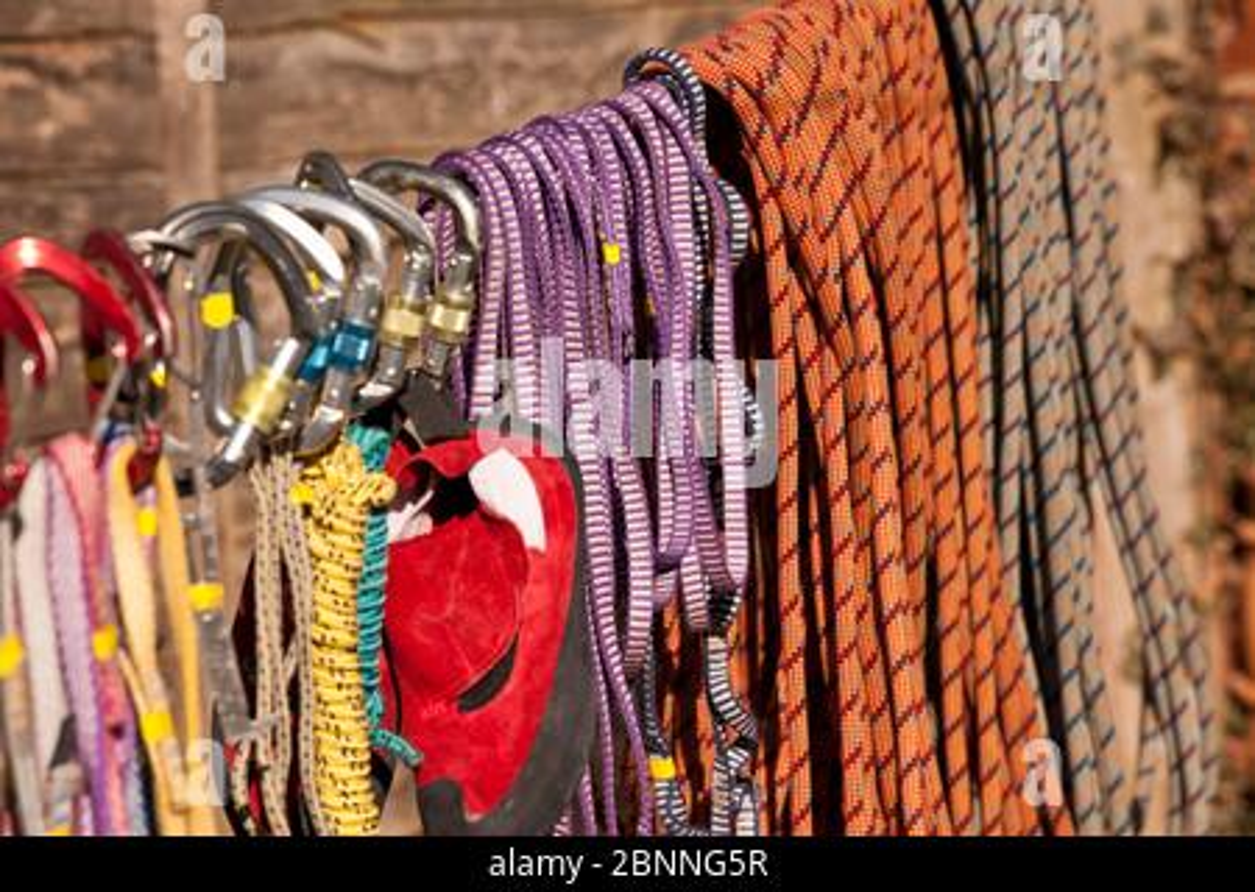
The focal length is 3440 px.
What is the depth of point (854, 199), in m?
1.86
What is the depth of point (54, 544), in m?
1.42
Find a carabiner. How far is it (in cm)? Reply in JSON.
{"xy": [221, 316], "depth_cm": 150.5}
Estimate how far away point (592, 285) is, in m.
1.69
